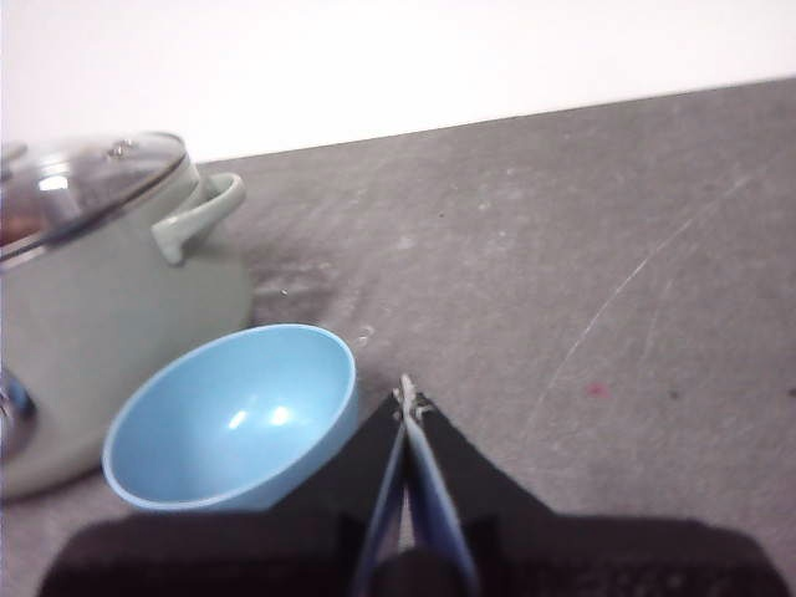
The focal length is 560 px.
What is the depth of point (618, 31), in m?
0.67
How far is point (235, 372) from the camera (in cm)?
32.0
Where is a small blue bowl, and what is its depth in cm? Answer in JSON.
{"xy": [231, 417], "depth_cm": 31.7}
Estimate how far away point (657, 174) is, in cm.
50.5
